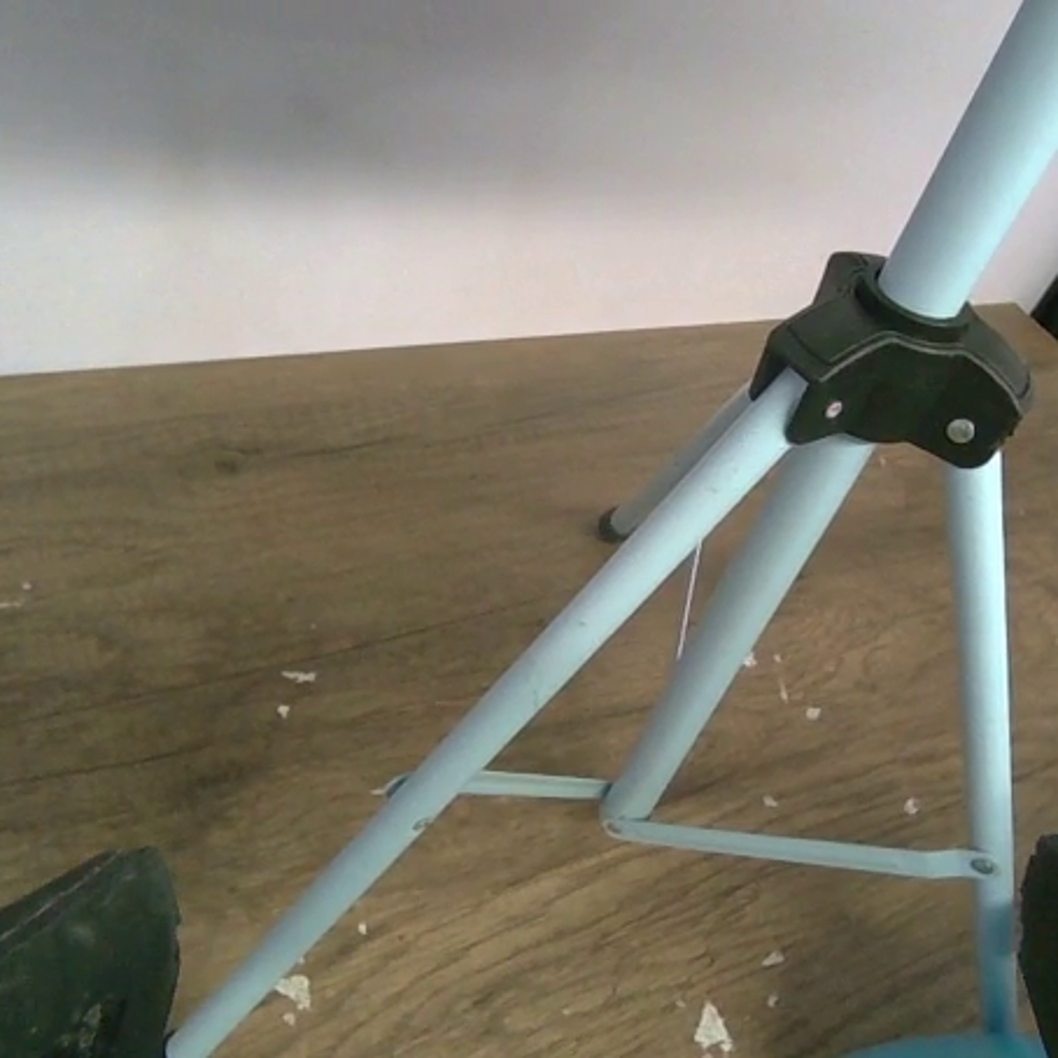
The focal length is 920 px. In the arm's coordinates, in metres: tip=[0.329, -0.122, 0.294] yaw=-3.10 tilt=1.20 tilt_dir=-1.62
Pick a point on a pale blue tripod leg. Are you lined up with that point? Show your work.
Pale blue tripod leg: pixel (751, 443)
Spot straight below the gripper: below the image
Offset right in the image ≈ 0.042 m
Offset up in the image ≈ 0.118 m
Image right, in the arm's axes = (cos(yaw), sin(yaw)) = (cos(-3.10), sin(-3.10)) = (-0.999, -0.042)
Image up, in the arm's axes = (-sin(yaw), cos(yaw)) = (0.042, -0.999)
Move = offset right * image right + offset up * image up = 0.042 * (-0.999, -0.042) + 0.118 * (0.042, -0.999) = (-0.037, -0.120) m
New position = tip + move = (0.329, -0.122) + (-0.037, -0.120) = (0.292, -0.242) m
Distance to move = sqrt((-0.037)^2 + (-0.120)^2) = 0.126 m
Lined up (within 0.02 m)? 0.126 >= 0.02, so no
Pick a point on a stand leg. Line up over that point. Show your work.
Stand leg: pixel (972, 490)
Spot straight below the gripper: below the image
Offset right in the image ≈ 0.099 m
Offset up in the image ≈ 0.121 m
Image right, in the arm's axes = (cos(yaw), sin(yaw)) = (cos(-3.10), sin(-3.10)) = (-0.999, -0.042)
Image up, in the arm's axes = (-sin(yaw), cos(yaw)) = (0.042, -0.999)
Move = offset right * image right + offset up * image up = 0.099 * (-0.999, -0.042) + 0.121 * (0.042, -0.999) = (-0.094, -0.125) m
New position = tip + move = (0.329, -0.122) + (-0.094, -0.125) = (0.235, -0.247) m
Distance to move = sqrt((-0.094)^2 + (-0.125)^2) = 0.156 m
Lined up already (within 0.02 m)? 0.156 >= 0.02, so no
